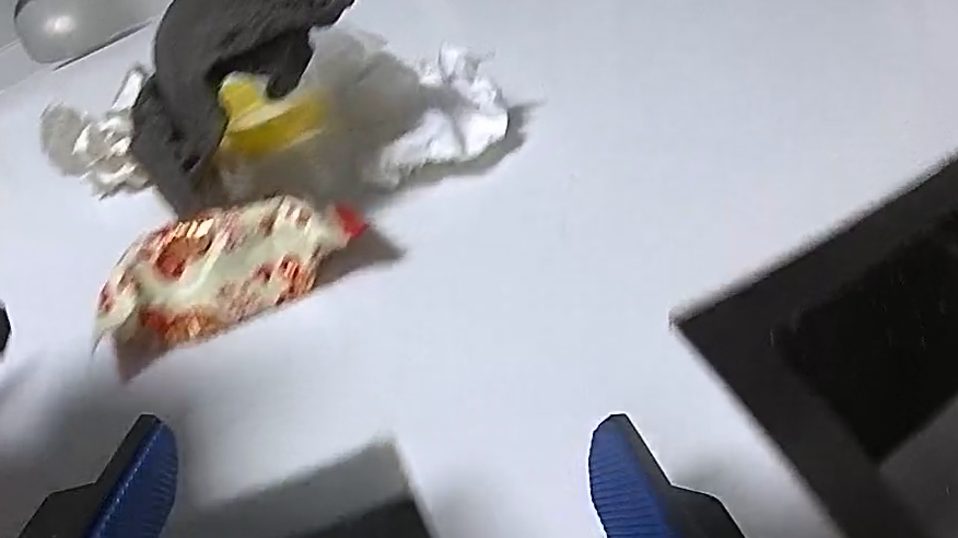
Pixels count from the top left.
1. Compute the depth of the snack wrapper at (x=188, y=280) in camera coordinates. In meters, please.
Close to 0.246m.
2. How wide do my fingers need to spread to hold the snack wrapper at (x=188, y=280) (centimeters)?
I'd say 4.3cm.
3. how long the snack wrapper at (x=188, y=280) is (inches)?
around 4.2in
